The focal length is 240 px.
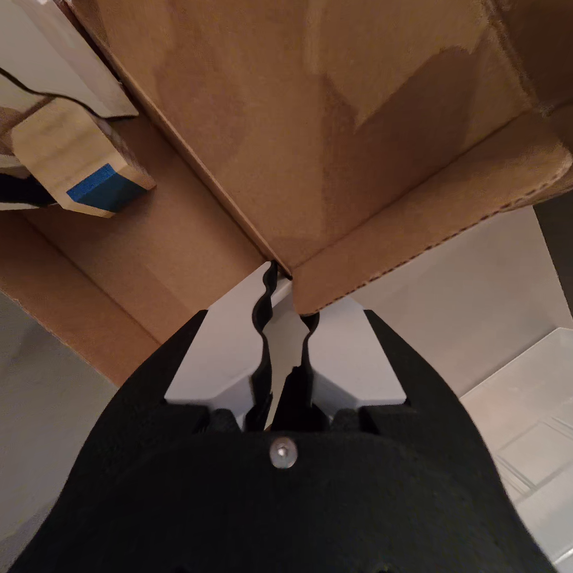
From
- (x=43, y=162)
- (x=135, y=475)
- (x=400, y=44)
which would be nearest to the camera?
(x=135, y=475)

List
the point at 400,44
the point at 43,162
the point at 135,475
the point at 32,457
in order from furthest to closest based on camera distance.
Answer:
the point at 32,457 > the point at 43,162 > the point at 400,44 > the point at 135,475

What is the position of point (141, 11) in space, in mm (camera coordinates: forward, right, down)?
(89, -54, -102)

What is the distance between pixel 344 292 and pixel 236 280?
0.361 ft

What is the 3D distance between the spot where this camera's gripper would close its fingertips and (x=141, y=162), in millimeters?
112

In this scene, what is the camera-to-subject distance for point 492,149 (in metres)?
0.071

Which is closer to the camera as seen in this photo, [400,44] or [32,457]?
[400,44]

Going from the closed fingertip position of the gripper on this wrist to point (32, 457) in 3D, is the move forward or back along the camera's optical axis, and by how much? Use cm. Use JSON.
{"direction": "forward", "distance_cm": 2.4}

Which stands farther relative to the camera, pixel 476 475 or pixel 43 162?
pixel 43 162

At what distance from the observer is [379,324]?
8.8 cm

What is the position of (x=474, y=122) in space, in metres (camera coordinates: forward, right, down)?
(0.074, 0.058, -0.050)

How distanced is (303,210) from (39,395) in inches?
8.77

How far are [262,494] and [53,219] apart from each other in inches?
7.68

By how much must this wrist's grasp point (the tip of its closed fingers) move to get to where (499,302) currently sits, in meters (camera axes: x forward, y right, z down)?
(0.052, 0.180, 0.029)

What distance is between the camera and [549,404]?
16.7cm

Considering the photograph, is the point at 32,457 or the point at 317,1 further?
the point at 32,457

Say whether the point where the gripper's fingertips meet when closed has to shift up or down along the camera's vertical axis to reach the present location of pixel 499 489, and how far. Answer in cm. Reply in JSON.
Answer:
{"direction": "down", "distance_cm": 5.5}

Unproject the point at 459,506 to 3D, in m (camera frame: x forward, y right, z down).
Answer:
(0.043, 0.031, 0.039)

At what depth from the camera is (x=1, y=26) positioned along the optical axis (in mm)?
63

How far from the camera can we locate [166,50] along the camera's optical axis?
93mm

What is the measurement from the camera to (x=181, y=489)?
0.145ft

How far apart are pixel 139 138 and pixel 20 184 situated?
6.6cm

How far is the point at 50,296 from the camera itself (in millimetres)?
127

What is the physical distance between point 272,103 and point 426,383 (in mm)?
108

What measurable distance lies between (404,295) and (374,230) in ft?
0.401

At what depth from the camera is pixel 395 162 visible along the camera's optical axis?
86mm

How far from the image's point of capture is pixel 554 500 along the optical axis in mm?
128
